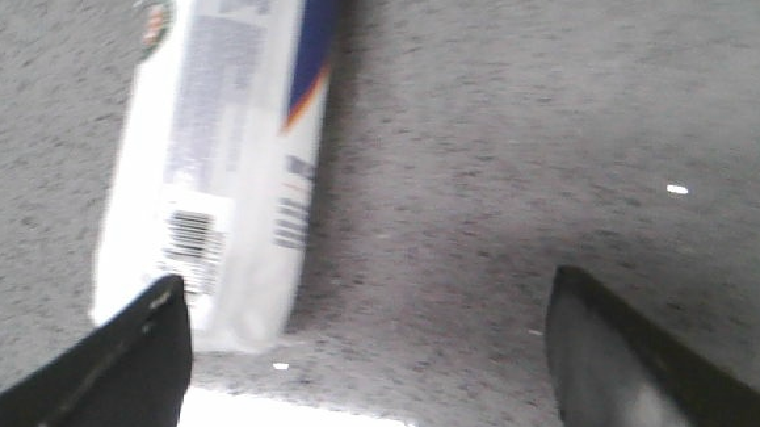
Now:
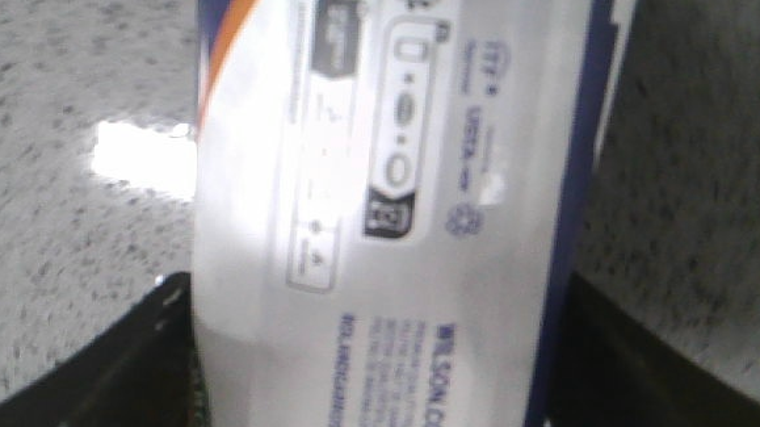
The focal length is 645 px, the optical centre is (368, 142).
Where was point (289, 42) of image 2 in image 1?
out of view
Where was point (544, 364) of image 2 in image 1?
on the gripper
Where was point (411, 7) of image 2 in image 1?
out of view
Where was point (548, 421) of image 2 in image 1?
on the gripper
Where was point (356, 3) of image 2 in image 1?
out of view
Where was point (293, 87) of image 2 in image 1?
out of view
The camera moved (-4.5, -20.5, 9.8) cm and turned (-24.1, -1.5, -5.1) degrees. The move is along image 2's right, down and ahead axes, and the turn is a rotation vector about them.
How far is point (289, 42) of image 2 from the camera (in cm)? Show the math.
Same point in image 1: out of view, so can't triangulate
Depth ≈ 7.2 cm
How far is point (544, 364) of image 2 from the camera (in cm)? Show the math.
Same point in image 1: it moves with the camera, so can't triangulate
Depth ≈ 8.4 cm
